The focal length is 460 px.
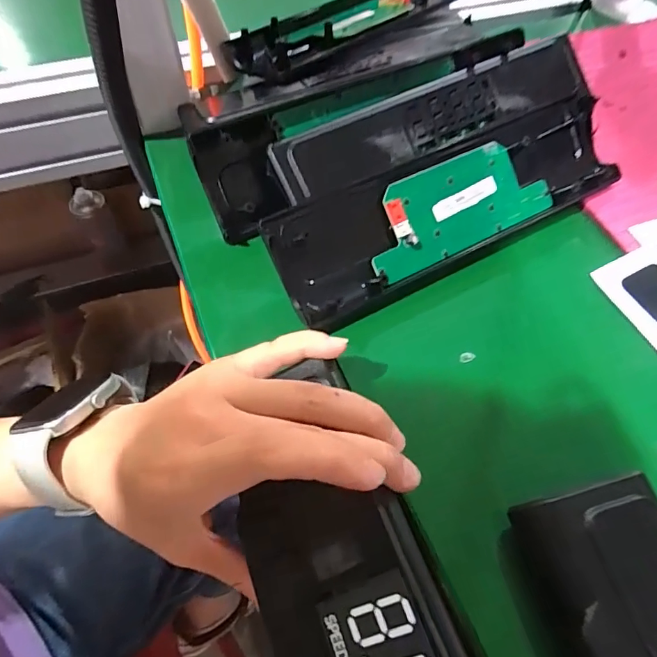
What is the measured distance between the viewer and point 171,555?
0.198 metres

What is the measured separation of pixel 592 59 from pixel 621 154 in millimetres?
118

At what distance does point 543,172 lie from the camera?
1.013ft

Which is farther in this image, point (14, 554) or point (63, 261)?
point (63, 261)

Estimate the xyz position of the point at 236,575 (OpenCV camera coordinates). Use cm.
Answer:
(-4.0, 10.7, 19.7)

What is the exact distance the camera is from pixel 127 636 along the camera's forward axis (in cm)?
39.2

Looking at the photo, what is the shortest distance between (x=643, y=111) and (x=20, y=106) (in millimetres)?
492

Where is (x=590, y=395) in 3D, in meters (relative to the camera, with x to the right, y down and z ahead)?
(0.147, 0.038, 0.255)

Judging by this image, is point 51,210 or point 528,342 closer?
point 528,342

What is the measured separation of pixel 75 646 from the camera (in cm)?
35.4

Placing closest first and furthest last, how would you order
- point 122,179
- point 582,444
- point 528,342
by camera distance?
point 582,444, point 528,342, point 122,179

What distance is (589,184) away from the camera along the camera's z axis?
313mm

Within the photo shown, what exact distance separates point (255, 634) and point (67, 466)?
77.3 cm

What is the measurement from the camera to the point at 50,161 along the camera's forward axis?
403 mm

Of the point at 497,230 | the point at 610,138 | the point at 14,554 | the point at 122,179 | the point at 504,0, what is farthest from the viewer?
the point at 122,179

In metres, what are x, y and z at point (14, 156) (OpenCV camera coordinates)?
(-0.268, -0.147, 0.390)

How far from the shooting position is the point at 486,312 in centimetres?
27.7

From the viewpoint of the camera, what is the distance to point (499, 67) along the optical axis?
312 millimetres

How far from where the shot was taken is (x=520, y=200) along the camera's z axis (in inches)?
11.95

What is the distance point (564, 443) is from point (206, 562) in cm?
18.9

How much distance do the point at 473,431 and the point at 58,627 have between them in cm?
35.5

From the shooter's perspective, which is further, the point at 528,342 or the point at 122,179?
the point at 122,179

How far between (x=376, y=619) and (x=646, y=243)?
0.288 metres
